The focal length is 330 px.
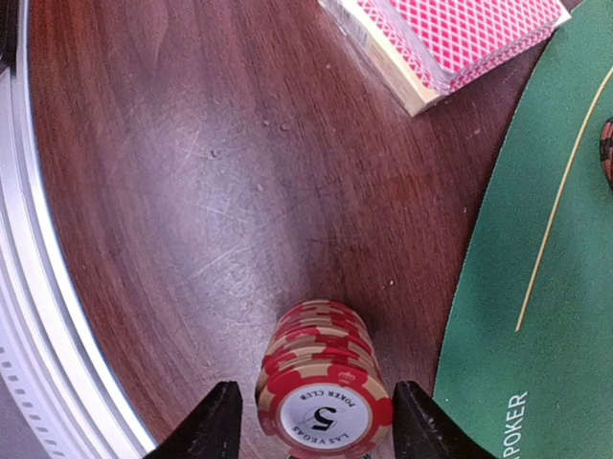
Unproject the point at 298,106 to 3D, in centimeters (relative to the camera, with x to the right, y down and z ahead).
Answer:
(-0.5, -4.7, 12.0)

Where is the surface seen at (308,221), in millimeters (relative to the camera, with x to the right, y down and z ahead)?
(-1, -2, 124)

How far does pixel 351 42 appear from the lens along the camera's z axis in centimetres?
11.5

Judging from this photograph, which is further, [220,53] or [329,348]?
[220,53]

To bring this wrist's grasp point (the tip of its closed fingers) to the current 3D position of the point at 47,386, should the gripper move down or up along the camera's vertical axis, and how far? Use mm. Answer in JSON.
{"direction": "down", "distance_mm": 48}

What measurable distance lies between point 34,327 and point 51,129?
11.6cm

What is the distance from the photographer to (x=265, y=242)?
0.126 m

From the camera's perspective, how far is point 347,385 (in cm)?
7.9

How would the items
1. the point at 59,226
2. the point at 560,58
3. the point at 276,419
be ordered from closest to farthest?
the point at 276,419 → the point at 560,58 → the point at 59,226

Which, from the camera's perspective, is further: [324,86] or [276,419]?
[324,86]

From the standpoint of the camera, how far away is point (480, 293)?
0.396ft

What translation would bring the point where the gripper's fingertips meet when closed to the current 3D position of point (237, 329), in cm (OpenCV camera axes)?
(-3.3, -1.1, 3.9)

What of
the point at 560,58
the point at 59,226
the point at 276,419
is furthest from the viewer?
the point at 59,226

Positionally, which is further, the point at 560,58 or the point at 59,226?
the point at 59,226

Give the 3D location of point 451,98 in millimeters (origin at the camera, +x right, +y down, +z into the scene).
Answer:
(56, -52, 115)

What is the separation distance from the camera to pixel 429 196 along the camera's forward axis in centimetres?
12.0

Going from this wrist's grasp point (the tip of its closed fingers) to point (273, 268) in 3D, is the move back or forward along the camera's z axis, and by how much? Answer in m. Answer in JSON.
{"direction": "forward", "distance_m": 0.035}

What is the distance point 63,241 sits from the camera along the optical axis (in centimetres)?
13.3

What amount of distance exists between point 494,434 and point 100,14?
30.3 cm

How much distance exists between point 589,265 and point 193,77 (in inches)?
7.87

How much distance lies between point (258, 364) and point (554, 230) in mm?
143

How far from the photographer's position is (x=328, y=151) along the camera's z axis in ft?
0.397

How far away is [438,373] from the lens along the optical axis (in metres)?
0.125

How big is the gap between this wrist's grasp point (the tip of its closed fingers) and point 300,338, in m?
0.021

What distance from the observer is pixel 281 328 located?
0.110 metres

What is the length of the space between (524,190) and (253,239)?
4.48 inches

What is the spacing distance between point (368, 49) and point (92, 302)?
17.0 centimetres
